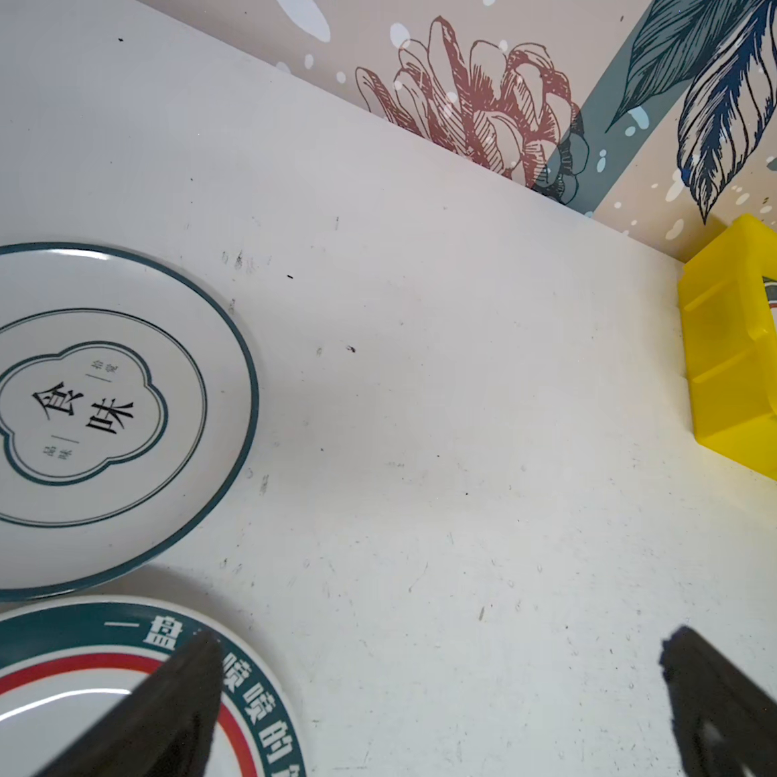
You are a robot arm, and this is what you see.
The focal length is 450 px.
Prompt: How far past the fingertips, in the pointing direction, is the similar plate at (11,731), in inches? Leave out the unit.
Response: 1.8

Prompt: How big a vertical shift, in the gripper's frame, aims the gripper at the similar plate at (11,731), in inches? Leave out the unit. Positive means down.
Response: 4.3

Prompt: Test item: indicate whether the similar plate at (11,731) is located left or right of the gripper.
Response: left

